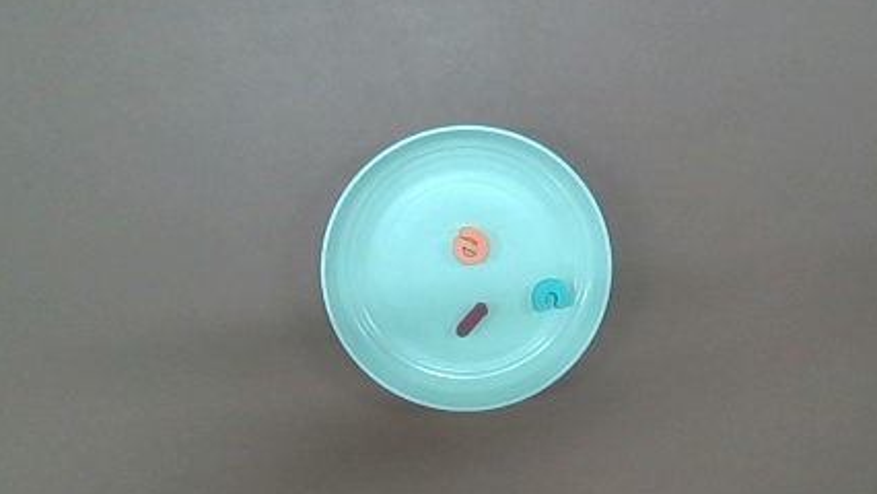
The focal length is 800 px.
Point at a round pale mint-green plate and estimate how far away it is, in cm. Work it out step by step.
Location: (396, 287)
Edges: (322, 268), (610, 268)
Size in pixels = 610 − 322 = 288 px
Physical size ≈ 19.7 cm
Distance from the camera = focal length × physical size / size in pixels = 800 × 19.7 / 288 = 54.7 cm
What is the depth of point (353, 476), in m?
0.587
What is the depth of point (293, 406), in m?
0.574
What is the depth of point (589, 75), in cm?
55.3
